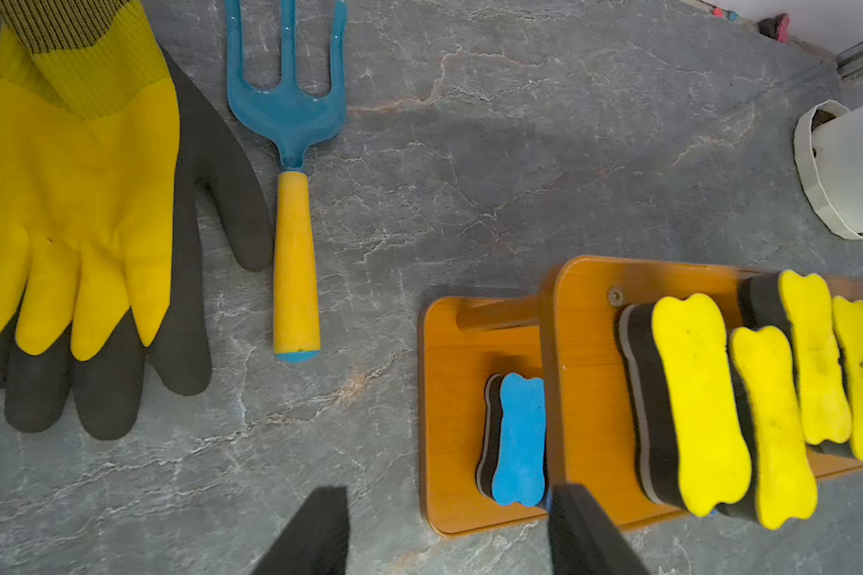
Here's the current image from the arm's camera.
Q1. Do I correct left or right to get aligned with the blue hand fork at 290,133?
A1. Left.

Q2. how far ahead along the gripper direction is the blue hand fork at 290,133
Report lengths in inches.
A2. 8.4in.

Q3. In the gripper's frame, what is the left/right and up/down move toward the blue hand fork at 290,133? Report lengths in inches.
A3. 3.6in to the left, 1.0in up.

